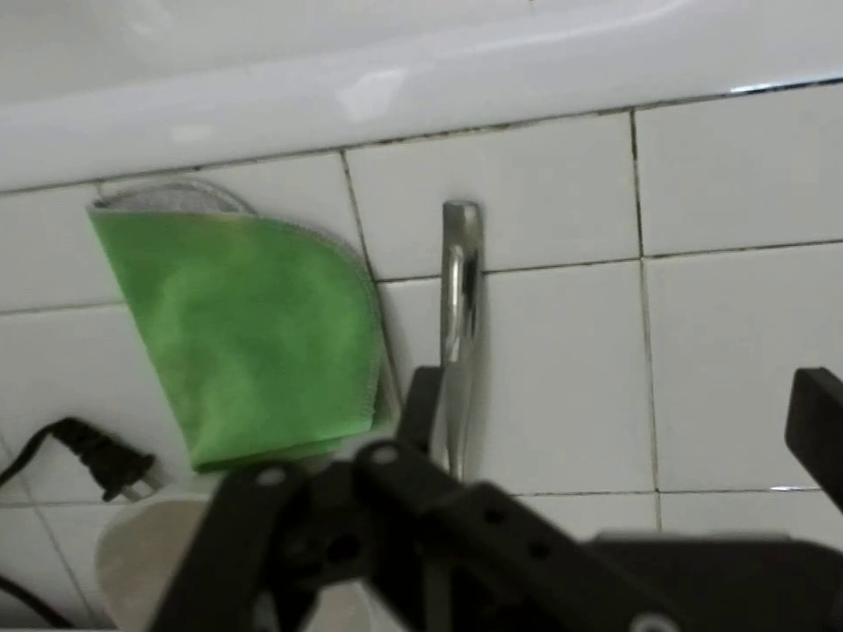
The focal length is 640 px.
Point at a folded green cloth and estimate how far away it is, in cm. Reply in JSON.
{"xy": [259, 334], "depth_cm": 26.6}
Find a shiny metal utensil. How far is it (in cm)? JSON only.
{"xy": [460, 263], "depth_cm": 25.7}
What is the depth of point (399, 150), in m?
0.25
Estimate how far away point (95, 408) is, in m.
0.32
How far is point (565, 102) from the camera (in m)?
0.23
